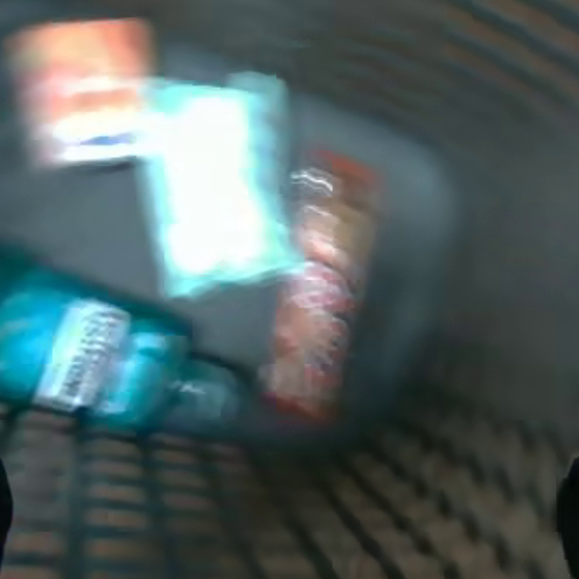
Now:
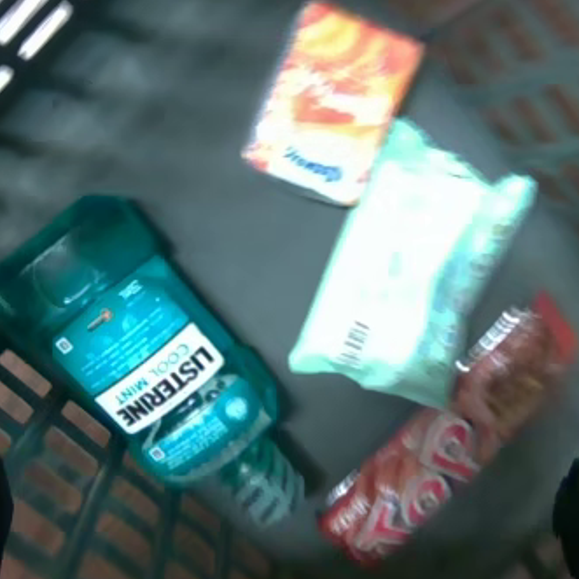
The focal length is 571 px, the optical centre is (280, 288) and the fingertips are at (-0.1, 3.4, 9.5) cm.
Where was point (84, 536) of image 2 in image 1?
[81, 501]
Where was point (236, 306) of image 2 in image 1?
[101, 274]
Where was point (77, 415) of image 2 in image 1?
[33, 418]
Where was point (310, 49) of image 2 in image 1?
[43, 62]
